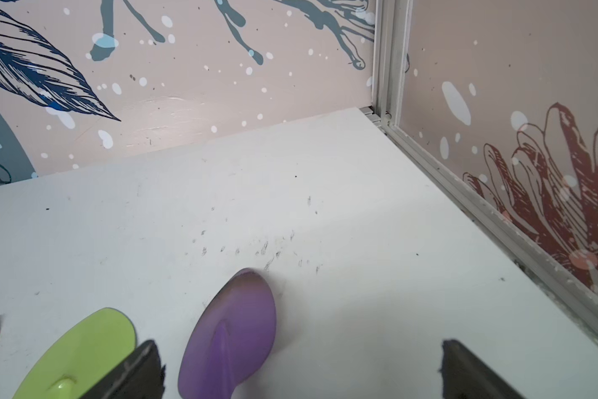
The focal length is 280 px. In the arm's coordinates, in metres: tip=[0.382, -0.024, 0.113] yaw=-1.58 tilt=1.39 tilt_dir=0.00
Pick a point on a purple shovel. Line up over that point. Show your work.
Purple shovel: pixel (230, 343)
Going straight down, the gripper lands: below the picture
Gap right in the picture ≈ -0.047 m
Gap up in the picture ≈ 0.044 m
Picture right, in the arm's axes = (cos(yaw), sin(yaw)) = (cos(-1.58), sin(-1.58)) = (-0.009, -1.000)
Picture up, in the arm's axes = (-sin(yaw), cos(yaw)) = (1.000, -0.009)
Move = gap right · picture right + gap up · picture up = -0.047 · (-0.009, -1.000) + 0.044 · (1.000, -0.009) = (0.044, 0.047) m
Goal = tip + move = (0.382, -0.024) + (0.044, 0.047) = (0.426, 0.023) m
Length of the move = √(0.044² + 0.047²) = 0.064 m
Already lined up (within 0.02 m)? 0.064 ≥ 0.02, so no
